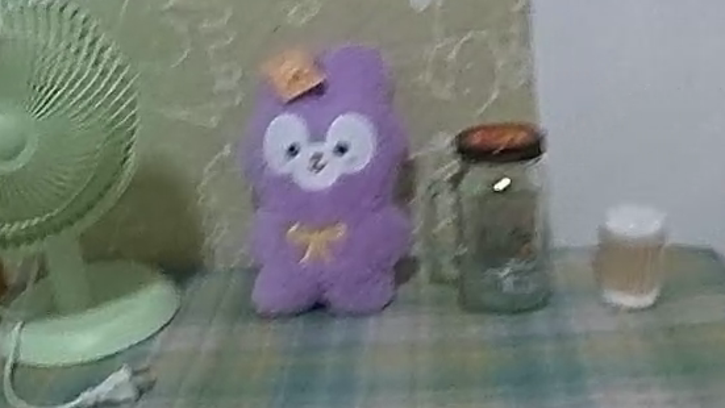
Input: After a quarter turn to the right, which edge would the green desk fan be closer to, the bottom or top?
Output: top
Input: Suppose the green desk fan slid a tiny bit left within the picture. Would its on-screen distance from the purple plush toy grow?
Output: yes
